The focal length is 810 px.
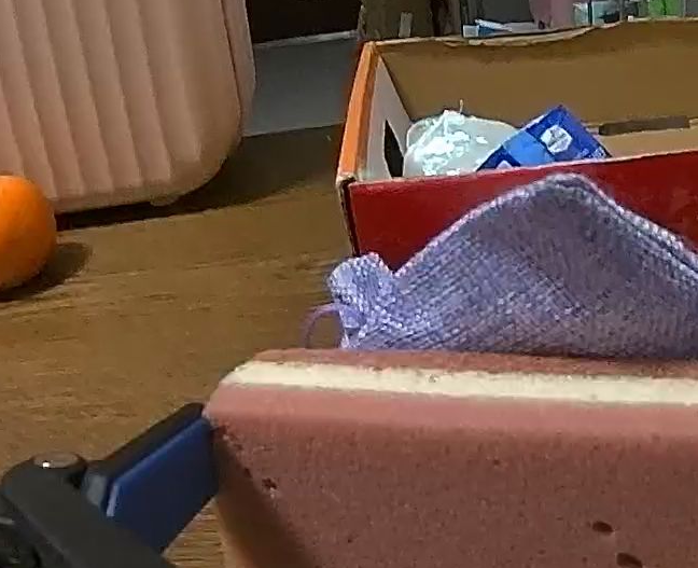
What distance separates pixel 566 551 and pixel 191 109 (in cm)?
34.9

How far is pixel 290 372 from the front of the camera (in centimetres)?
14.5

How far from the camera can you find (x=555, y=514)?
0.128 metres

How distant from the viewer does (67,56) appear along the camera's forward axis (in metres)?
0.409

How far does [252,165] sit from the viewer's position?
1.681ft

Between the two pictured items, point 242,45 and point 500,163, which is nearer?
point 500,163

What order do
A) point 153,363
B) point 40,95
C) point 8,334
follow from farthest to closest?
point 40,95 > point 8,334 > point 153,363

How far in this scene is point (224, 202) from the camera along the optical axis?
1.520ft

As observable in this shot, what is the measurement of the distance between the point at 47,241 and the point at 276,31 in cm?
453.2

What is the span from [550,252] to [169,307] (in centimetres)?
25.4

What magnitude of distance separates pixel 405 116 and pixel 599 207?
357 mm

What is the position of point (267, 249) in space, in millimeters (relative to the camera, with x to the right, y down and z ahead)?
(-40, -17, 399)

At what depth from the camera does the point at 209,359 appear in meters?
0.317

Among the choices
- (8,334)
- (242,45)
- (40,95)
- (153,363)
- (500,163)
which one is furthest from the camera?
(242,45)

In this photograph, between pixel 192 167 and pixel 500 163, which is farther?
pixel 192 167

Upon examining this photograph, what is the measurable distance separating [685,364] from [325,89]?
11.631 ft

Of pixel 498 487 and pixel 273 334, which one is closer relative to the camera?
pixel 498 487

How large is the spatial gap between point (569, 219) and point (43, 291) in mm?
329

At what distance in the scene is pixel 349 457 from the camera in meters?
0.135

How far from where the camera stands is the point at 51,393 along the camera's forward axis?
309 millimetres

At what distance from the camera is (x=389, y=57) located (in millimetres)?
460

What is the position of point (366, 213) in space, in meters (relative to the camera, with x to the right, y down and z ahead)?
(0.006, -0.023, 0.262)

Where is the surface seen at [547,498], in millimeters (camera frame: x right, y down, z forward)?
(32, 36, 127)
